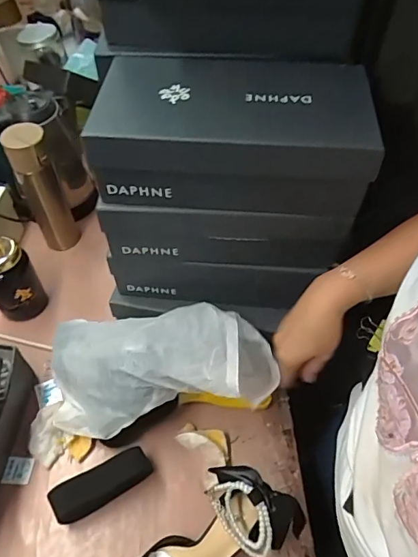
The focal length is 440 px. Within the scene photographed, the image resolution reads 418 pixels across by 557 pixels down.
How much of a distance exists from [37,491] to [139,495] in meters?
0.139

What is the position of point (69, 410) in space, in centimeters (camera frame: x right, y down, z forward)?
(-19.4, 18.5, 61.6)

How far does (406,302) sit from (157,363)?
11.90 inches

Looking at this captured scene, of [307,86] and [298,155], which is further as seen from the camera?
[307,86]

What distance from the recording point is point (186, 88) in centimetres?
48.4

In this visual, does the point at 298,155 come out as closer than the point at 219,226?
Yes

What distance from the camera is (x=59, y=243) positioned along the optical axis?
830 millimetres

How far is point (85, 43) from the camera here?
1.045m

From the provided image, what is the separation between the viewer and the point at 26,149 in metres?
0.662

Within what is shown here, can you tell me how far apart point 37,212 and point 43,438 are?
0.387 meters

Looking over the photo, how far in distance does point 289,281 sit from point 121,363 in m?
0.245

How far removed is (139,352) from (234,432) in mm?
204

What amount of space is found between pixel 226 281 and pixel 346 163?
236mm

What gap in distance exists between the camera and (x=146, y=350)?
21.43 inches

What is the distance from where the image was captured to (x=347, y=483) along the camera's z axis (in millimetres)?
463

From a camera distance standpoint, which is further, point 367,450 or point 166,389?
point 166,389

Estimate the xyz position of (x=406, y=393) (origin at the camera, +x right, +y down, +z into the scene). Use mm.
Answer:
(134, 78, 300)

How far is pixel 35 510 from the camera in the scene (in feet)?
1.919

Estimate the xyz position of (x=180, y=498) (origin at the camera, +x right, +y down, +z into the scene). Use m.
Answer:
(-0.039, 0.295, 0.594)

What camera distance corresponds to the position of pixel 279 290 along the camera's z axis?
2.012 feet

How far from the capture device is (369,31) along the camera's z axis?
623 mm

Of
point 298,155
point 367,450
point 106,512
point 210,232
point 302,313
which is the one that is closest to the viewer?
point 367,450

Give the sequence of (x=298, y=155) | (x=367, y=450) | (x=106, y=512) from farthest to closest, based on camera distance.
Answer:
1. (x=106, y=512)
2. (x=298, y=155)
3. (x=367, y=450)
